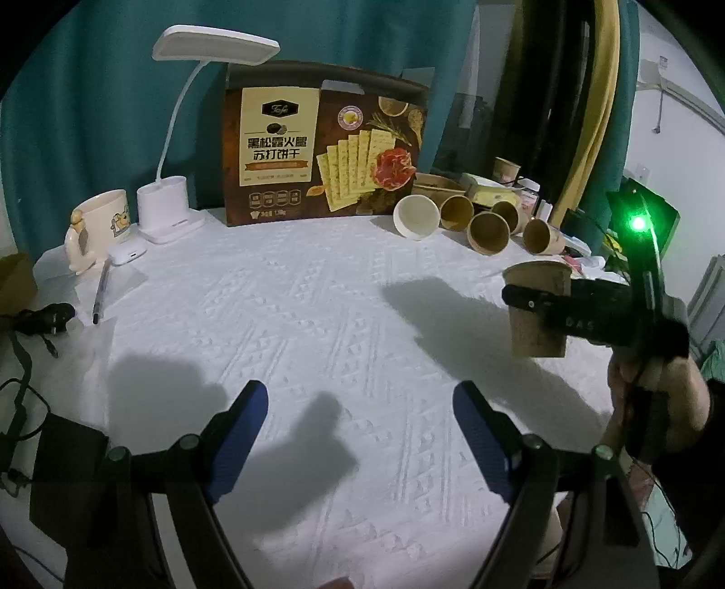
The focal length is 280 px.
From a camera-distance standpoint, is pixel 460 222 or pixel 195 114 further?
pixel 460 222

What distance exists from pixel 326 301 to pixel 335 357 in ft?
0.221

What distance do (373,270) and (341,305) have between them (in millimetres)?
75

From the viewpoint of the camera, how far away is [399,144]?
0.387 metres

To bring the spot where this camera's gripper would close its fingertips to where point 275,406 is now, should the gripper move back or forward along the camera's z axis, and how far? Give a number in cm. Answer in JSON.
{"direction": "forward", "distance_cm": 4.3}

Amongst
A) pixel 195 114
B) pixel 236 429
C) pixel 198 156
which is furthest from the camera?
pixel 198 156

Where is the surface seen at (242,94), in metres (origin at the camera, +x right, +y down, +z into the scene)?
(-0.146, -0.265, 0.249)

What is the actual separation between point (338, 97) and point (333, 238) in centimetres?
20.5

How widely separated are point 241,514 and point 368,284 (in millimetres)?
243

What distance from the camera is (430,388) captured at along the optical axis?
0.204 meters

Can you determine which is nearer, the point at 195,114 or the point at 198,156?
the point at 195,114

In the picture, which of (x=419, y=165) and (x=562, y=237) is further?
(x=419, y=165)

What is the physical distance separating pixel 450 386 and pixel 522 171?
112.0 centimetres

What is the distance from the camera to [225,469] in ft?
0.222

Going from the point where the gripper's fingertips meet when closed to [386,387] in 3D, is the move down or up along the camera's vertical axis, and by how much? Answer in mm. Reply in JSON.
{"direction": "down", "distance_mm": 25}

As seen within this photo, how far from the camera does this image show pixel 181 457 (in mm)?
60

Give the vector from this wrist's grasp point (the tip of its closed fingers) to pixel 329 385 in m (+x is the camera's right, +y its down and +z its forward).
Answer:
(-0.021, 0.021, 0.064)

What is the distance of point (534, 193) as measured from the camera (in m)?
0.555

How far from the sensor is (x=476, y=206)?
1.706ft

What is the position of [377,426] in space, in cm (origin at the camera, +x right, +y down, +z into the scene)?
(1.2, 8.0, 17.4)

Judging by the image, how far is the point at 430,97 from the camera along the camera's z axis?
15.92 inches

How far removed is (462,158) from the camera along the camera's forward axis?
3.388 feet

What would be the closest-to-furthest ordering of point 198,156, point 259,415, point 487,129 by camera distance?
point 259,415
point 198,156
point 487,129

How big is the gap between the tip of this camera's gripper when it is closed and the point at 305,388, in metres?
0.073

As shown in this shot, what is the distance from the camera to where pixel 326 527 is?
0.118 metres

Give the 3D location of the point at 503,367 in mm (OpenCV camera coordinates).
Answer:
(134, 57, 231)

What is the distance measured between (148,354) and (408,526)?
8.98 inches
